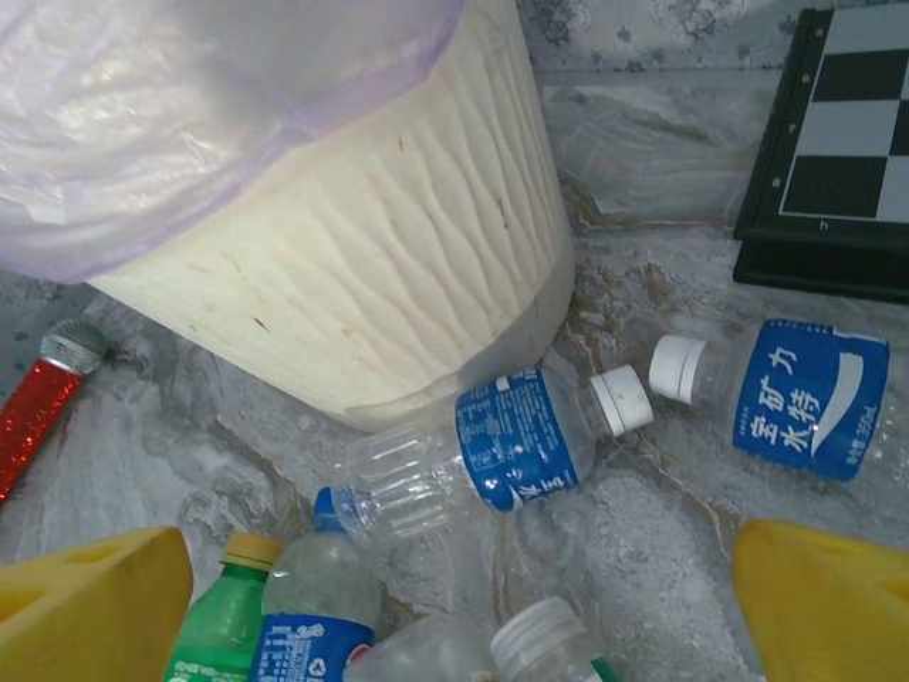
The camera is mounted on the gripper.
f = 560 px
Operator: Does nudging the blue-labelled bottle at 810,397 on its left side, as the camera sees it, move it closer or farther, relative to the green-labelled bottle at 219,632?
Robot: farther
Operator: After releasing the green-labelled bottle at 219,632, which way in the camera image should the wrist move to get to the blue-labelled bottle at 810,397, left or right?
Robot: right
